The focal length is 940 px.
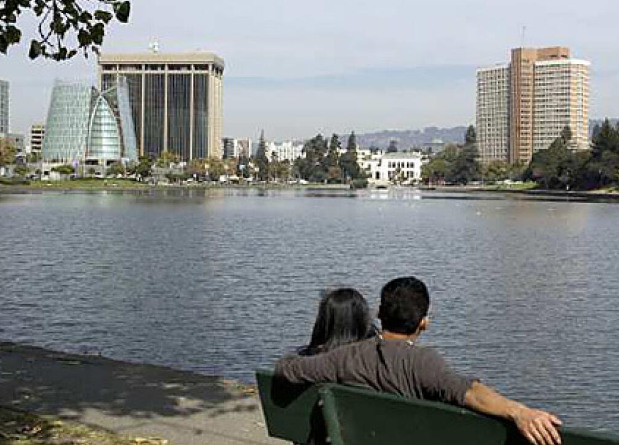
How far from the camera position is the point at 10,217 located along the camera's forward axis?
6844 centimetres

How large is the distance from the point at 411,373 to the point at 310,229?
58152 mm

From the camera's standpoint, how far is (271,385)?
5.10 m

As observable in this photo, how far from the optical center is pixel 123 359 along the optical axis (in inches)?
640

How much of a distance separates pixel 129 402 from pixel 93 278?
2075cm

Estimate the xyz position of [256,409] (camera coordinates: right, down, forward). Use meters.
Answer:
(-0.53, 1.84, 9.30)

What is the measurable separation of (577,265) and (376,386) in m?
35.6

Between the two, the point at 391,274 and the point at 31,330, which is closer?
the point at 31,330

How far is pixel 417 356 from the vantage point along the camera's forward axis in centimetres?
461

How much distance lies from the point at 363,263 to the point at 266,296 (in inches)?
521

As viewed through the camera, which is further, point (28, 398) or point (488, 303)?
point (488, 303)

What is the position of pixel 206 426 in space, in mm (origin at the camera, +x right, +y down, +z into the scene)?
(-939, 1863, 8601)

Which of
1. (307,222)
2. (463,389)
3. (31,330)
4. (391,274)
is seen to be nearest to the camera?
(463,389)

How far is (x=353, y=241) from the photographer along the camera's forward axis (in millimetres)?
51485

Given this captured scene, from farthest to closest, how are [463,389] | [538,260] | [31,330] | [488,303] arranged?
[538,260]
[488,303]
[31,330]
[463,389]

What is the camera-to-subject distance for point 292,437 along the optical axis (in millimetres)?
5077

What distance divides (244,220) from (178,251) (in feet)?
102

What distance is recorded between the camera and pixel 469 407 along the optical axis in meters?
4.26

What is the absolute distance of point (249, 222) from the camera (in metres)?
70.5

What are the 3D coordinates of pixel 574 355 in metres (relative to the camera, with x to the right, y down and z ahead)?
(5.08, 2.54, 18.17)

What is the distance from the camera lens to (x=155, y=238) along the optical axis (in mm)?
50604

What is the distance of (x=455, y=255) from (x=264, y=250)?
28.6 ft

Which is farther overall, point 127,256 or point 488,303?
point 127,256
